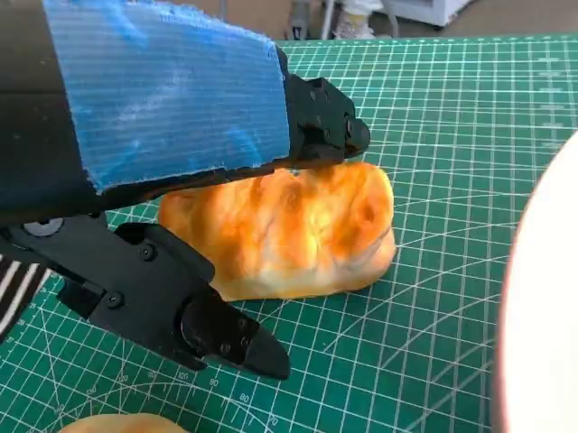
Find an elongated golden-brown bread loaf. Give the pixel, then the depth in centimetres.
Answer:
<290, 229>, 14.2 centimeters
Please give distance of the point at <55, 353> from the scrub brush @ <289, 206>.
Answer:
Scrub brush not visible.
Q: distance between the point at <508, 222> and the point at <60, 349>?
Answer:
Approx. 23.1 centimeters.
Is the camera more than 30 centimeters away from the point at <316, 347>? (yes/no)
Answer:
No.
